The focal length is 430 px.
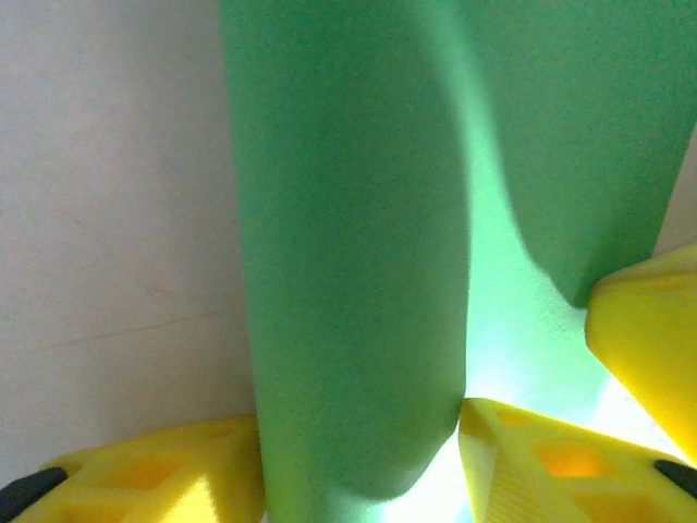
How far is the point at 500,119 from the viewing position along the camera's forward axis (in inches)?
2.70

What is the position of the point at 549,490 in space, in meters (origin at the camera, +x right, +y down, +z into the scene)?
(0.027, 0.031, 0.057)

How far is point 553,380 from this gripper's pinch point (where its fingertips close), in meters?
0.05

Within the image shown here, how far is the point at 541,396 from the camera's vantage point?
0.330 ft

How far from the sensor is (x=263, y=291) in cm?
6.3

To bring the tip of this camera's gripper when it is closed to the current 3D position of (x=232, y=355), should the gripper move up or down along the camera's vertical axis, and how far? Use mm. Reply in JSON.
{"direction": "up", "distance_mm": 19}

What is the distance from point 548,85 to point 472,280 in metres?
0.04

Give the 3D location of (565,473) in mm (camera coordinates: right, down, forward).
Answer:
(36, 36, 71)

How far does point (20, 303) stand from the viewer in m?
0.06

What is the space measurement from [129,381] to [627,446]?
0.263 ft

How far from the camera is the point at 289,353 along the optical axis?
6.6 cm

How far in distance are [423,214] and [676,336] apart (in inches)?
1.94

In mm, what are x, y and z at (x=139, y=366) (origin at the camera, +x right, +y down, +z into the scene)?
(-33, 17, 67)

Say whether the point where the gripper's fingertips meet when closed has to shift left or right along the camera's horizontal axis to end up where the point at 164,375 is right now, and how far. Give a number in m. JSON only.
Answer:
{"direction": "left", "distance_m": 0.031}

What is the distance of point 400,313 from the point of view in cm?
7.1

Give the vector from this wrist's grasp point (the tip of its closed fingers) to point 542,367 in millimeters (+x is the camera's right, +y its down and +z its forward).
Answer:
(42, -11, 3)

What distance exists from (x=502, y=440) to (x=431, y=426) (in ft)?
0.05

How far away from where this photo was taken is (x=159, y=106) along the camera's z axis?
5.2 centimetres

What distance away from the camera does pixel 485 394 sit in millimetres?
93

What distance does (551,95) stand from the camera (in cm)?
7.1

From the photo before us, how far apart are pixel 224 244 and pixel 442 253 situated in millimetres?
35

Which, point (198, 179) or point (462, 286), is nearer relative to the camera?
point (198, 179)
